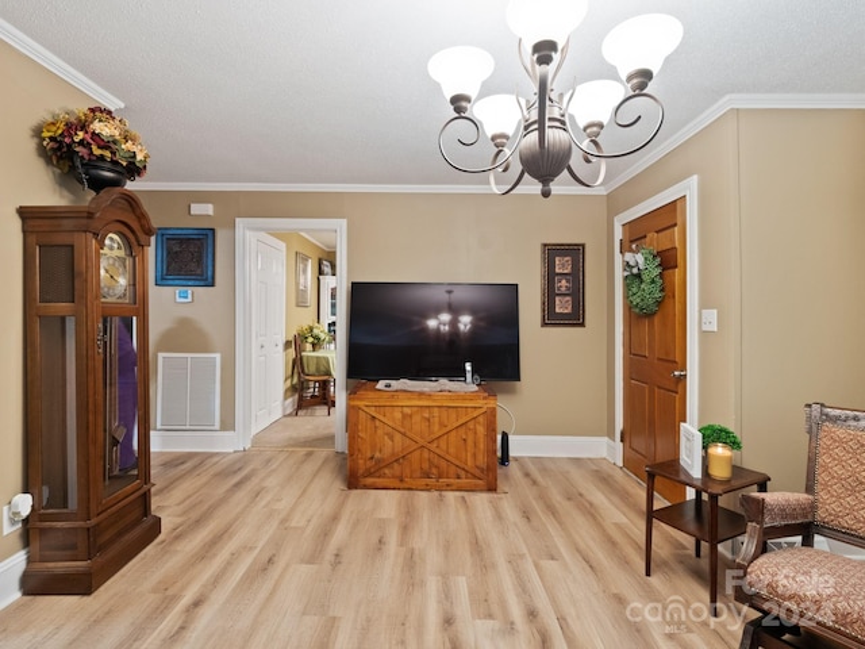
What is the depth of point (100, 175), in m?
2.049
